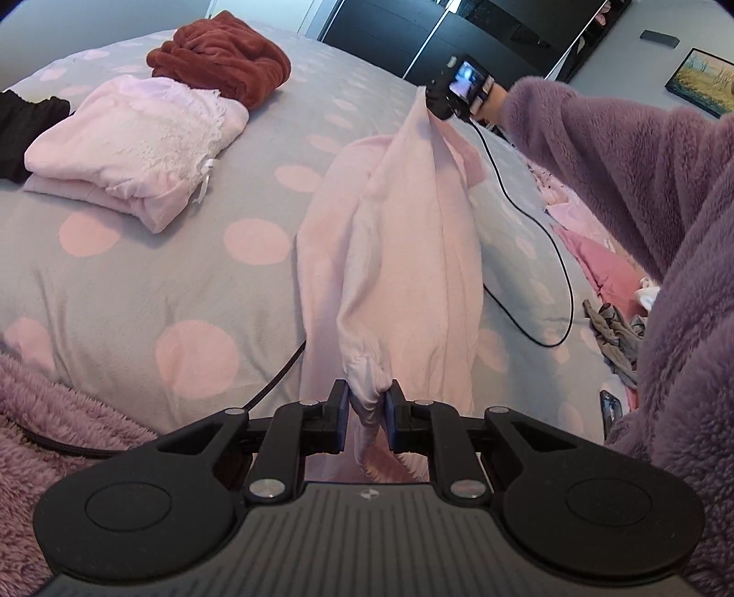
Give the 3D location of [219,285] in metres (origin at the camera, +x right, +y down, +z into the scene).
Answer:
(-0.140, -0.018, 0.297)

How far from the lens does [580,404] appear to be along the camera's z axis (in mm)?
474

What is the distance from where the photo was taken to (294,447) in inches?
2.90

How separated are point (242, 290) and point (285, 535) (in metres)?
0.285

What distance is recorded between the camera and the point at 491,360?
1.395 feet

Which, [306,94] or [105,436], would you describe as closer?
[105,436]

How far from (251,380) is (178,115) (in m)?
0.346

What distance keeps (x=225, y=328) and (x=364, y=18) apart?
262.3 centimetres

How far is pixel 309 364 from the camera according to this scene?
0.284 m

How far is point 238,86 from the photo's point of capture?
17.14 inches

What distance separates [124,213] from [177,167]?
0.249 ft

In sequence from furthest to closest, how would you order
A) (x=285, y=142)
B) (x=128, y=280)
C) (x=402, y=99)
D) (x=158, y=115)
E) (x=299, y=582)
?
(x=402, y=99)
(x=285, y=142)
(x=158, y=115)
(x=128, y=280)
(x=299, y=582)

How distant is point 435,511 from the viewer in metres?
0.053

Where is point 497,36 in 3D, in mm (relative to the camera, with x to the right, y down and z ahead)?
(933, -1972, 1818)

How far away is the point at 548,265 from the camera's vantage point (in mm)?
758

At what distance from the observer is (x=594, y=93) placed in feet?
5.427

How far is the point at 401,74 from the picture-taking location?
2.147 m

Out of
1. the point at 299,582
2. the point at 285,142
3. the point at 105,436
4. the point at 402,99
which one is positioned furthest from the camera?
the point at 402,99

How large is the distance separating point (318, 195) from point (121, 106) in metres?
0.304

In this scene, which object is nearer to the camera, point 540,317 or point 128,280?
point 128,280

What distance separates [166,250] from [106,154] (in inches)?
4.97

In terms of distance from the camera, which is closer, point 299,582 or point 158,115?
point 299,582

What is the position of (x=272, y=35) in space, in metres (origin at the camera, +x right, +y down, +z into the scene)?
(-0.411, -1.128, 1.060)
